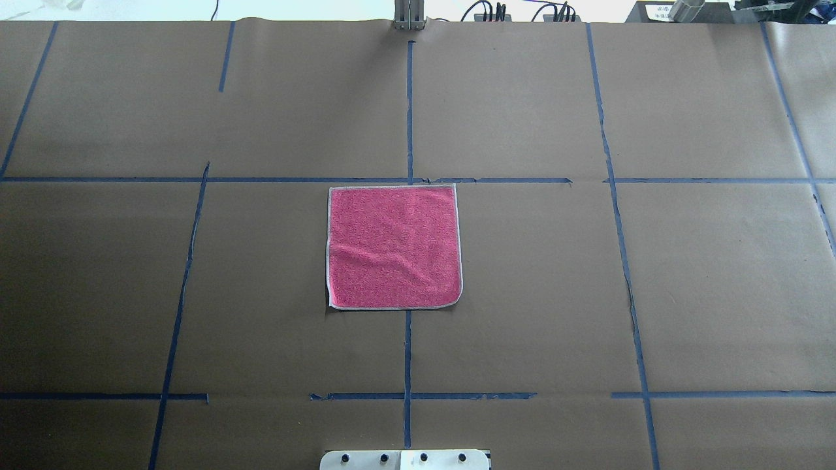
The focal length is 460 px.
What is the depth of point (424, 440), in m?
0.733
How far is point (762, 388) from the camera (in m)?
0.767
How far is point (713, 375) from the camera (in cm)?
76.9
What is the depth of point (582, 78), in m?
0.986
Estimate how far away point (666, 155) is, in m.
0.924
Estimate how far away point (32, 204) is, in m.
0.865
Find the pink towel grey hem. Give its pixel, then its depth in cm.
(389, 247), 84.6 cm
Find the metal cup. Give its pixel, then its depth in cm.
(682, 11), 107.6 cm
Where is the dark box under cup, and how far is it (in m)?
(674, 11), 1.090 m
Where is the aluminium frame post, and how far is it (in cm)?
(409, 15), 99.0 cm
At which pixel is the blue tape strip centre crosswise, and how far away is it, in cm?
(186, 180), 89.5 cm
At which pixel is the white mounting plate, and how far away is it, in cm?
(445, 459), 71.0 cm
